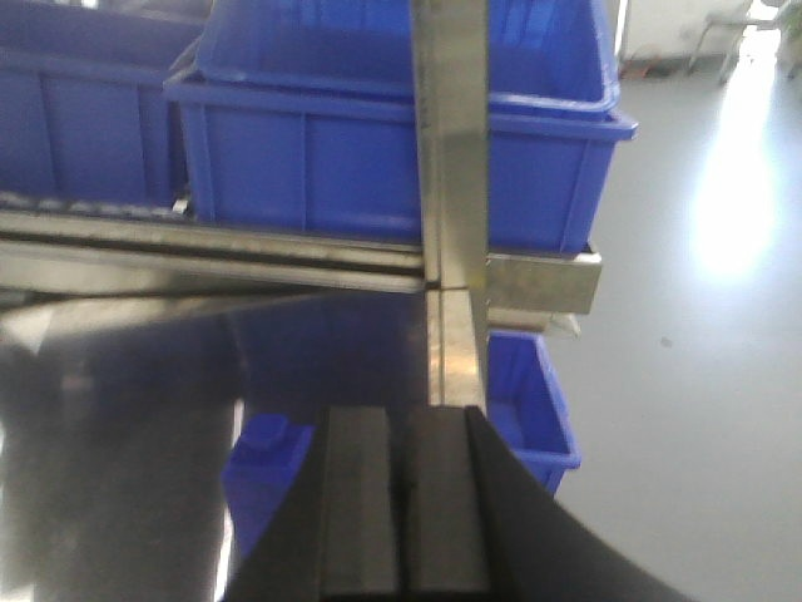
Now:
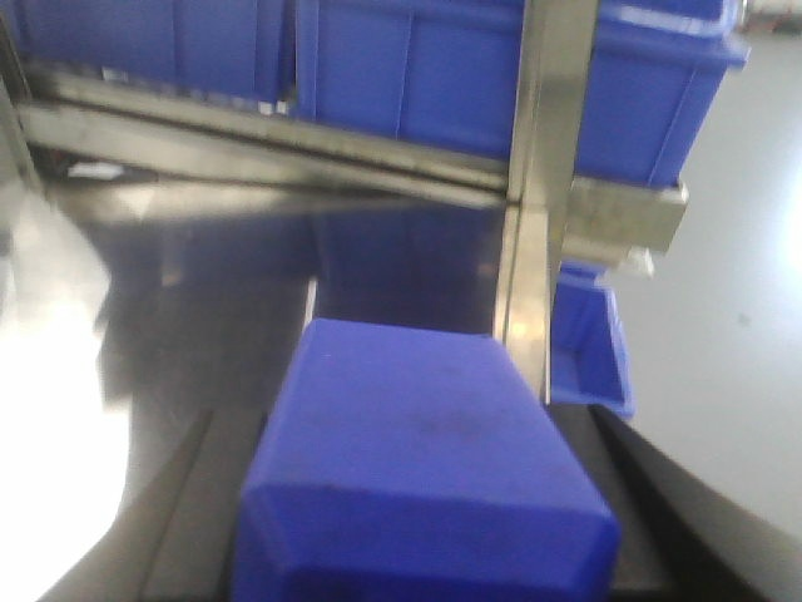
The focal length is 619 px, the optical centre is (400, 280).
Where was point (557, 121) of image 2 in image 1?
[463, 202]
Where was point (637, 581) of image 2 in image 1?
on the gripper
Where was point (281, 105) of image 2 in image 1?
[178, 208]
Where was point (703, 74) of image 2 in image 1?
[597, 145]
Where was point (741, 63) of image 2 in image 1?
[630, 131]
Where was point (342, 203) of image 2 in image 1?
[253, 307]
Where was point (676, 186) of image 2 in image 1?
[588, 251]
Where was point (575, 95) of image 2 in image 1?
[478, 177]
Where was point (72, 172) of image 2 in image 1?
out of view
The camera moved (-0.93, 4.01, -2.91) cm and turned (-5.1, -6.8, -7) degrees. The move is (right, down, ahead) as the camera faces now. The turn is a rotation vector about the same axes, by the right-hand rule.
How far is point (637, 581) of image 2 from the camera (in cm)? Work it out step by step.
Match in image 1: it moves with the camera, so can't triangulate
Depth ≈ 7.5 cm
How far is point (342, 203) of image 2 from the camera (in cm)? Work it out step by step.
Match in image 1: (253, 307)
Lens distortion: small
Without the rotation = (253, 307) rotated by (5.1, 6.8, 7) degrees = (330, 239)
Disparity in y = 239 - 203 = 36 px
Pixels from centre = 239 - 280 = -41 px
Depth = (focal length * move down - pixels from centre * move ahead) / disparity = (619 * 4.01 - (-41) * (-2.91)) / 36 = (2482.19 - 119.31) / 36 = 2362.88 / 36 = 65.6 cm
